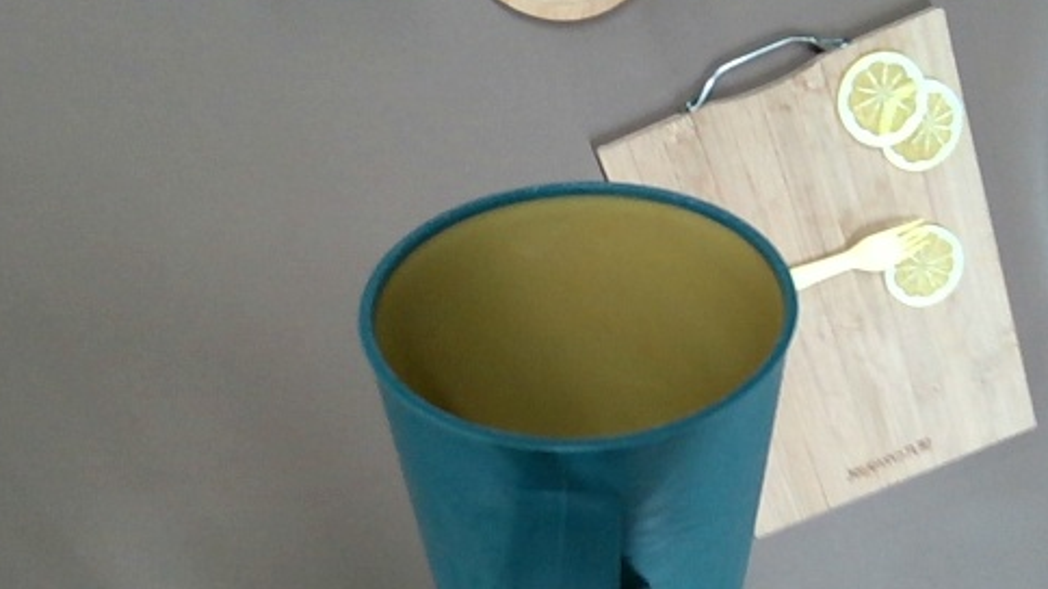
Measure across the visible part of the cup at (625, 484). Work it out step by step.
Physical size ≈ 6.5 cm
Edge pixels: (426, 544), (768, 442)
Size in the image = √((768 - 426)² + (544 - 442)²) = 357 px
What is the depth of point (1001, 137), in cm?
57.2
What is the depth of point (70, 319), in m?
0.559
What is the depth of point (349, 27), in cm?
51.3
